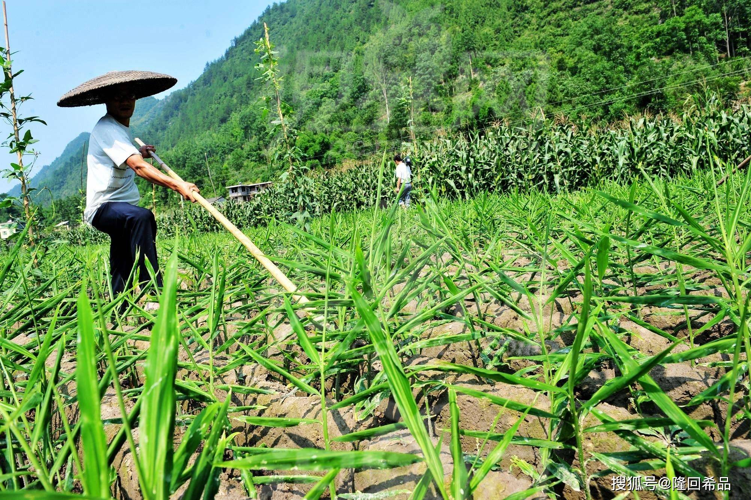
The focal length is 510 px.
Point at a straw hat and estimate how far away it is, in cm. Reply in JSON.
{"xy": [111, 79], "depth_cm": 261.9}
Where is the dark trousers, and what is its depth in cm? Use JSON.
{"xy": [128, 241], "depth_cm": 267.3}
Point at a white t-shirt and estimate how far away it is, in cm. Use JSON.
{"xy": [109, 166], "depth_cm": 264.3}
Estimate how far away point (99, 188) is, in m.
2.639
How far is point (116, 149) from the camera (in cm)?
255.3
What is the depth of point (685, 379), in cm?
100.2
